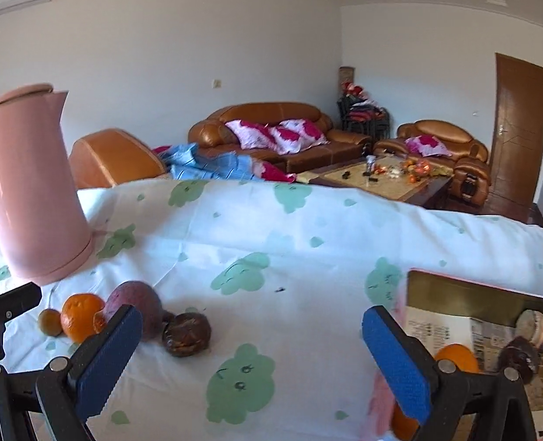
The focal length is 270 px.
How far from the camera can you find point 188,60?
226.9cm

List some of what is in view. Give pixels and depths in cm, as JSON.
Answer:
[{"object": "tin box", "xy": [466, 291], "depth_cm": 18.2}, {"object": "dark passion fruit", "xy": [186, 332], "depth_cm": 17.2}]

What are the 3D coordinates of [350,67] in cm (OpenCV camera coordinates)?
(139.4, -260.5, 391.6)

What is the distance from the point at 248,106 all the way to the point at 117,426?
2.960 metres

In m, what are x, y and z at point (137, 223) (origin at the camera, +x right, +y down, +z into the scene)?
(-0.173, 0.002, 0.318)

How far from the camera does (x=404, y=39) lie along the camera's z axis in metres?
3.085

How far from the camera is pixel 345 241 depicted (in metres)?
0.274

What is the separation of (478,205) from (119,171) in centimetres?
328.6

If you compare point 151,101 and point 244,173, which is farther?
point 151,101

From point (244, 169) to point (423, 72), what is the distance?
3553mm

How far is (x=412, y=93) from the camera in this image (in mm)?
3372

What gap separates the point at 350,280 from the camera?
0.844ft

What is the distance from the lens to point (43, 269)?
0.225 m

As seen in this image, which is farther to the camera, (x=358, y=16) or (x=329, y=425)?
(x=358, y=16)

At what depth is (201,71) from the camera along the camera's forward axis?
2420 millimetres

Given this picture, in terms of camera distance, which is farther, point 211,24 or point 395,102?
point 395,102

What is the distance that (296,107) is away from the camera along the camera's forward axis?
316.7 cm

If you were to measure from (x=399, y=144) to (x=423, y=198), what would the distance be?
6.319 ft
